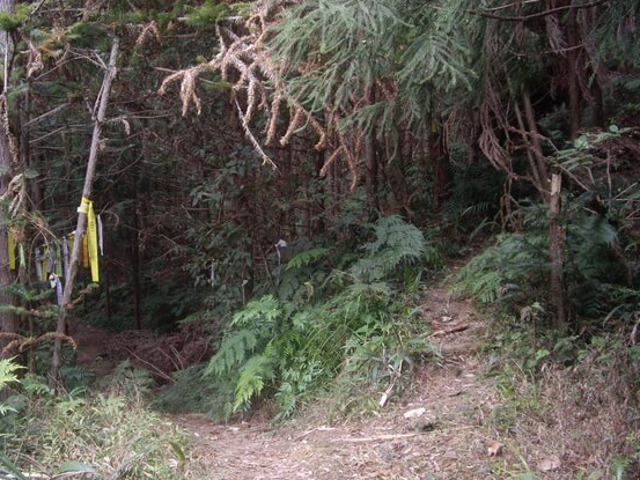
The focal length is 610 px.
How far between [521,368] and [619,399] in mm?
911

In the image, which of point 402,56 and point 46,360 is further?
point 46,360

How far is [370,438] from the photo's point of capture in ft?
15.6

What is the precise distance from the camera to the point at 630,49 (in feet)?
13.4

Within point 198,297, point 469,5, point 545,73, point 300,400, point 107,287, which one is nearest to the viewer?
point 469,5

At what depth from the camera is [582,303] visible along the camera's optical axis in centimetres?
512

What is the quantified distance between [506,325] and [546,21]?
3010 millimetres

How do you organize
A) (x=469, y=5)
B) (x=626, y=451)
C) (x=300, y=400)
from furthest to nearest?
(x=300, y=400) → (x=469, y=5) → (x=626, y=451)

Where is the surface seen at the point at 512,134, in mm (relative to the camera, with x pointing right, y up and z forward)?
(2321, 1273, 7438)

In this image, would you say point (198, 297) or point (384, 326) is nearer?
point (384, 326)

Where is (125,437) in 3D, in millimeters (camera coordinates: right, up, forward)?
(-1392, -1417, 4282)

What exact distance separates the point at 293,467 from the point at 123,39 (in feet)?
14.6

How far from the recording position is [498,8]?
14.1ft

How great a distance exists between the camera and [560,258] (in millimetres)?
5012

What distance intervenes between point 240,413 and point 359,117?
10.5 feet

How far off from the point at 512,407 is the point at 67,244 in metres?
4.21

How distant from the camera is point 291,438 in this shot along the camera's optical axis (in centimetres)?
524

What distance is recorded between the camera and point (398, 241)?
6.98 meters

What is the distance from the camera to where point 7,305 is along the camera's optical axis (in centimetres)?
524

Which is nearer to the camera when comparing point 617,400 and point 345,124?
point 617,400

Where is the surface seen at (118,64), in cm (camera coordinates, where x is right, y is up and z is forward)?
(-210, 183, 628)

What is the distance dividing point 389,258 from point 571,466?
3.36 metres

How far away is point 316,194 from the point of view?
8.00 metres
